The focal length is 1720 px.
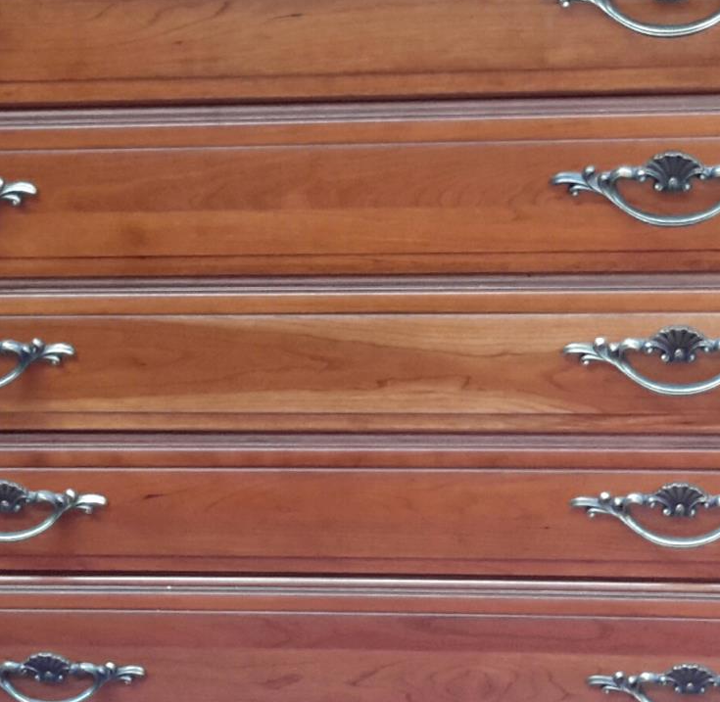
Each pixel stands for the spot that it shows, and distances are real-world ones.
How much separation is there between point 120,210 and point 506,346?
0.28 m

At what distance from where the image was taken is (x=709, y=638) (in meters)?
1.32

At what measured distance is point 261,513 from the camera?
130 centimetres

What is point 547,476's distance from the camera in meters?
1.26

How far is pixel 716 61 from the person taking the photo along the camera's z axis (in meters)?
1.05

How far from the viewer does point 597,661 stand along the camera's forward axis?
4.42 feet

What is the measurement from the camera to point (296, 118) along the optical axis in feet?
3.63

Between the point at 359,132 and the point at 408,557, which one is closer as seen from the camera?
the point at 359,132

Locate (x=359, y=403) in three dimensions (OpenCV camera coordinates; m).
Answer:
(0.00, 0.04, 1.24)

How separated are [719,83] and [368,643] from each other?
0.54m

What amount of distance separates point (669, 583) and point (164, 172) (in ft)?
1.61

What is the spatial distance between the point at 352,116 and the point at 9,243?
0.26 metres

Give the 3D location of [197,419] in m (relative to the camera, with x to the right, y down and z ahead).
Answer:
(-0.12, 0.05, 1.26)

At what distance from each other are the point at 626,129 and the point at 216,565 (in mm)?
489

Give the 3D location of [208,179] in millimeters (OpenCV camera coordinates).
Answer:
(-101, -114, 1139)

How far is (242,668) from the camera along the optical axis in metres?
1.39

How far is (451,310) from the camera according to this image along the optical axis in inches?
46.5

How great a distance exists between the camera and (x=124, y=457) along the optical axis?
4.23 ft

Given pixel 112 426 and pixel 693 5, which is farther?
pixel 112 426

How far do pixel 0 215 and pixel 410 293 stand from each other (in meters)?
0.29
